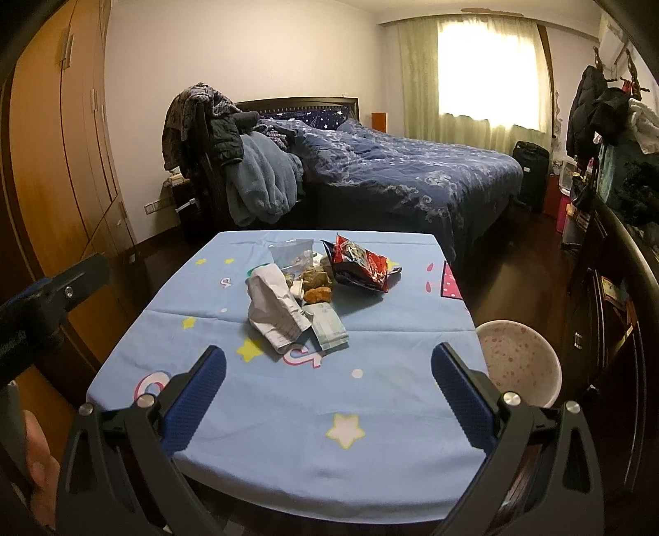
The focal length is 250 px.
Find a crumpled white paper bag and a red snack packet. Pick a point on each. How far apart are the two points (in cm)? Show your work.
Crumpled white paper bag: at (274, 307), depth ≈ 33.2 cm
Red snack packet: at (358, 264), depth ≈ 38.7 cm
Offset across the image ≈ 13.3 cm
Depth offset = 38.7 - 33.2 = 5.5 cm
Total distance = √(offset across the image² + depth offset²) = √(13.3² + 5.5²) = 14.4 cm
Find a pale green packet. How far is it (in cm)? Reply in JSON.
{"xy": [328, 328], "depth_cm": 32.5}
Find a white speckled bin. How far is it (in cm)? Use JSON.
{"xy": [517, 363], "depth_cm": 42.2}
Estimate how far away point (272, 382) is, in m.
0.276
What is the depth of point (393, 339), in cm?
32.2
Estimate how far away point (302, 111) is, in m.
2.147
